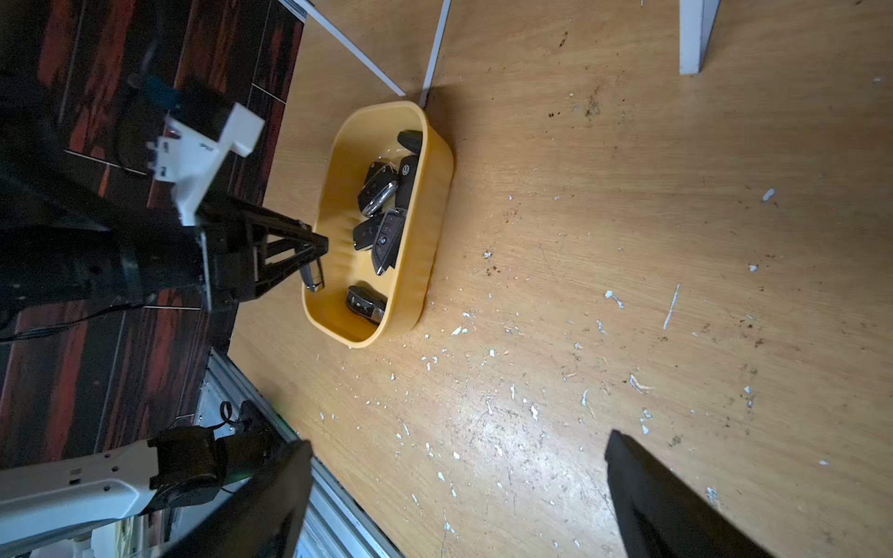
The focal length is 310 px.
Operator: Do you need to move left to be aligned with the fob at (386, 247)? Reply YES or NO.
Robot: YES
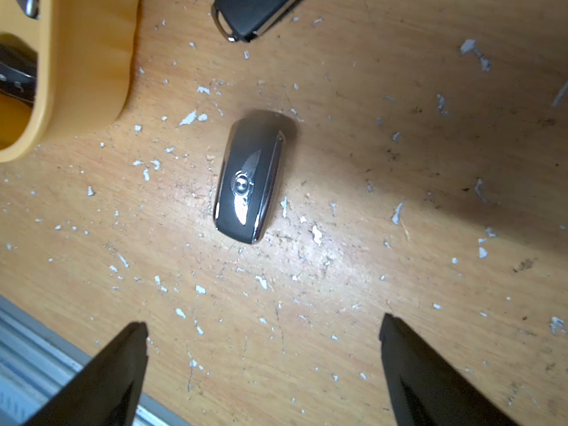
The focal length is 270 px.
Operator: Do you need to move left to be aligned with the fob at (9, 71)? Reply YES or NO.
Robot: YES
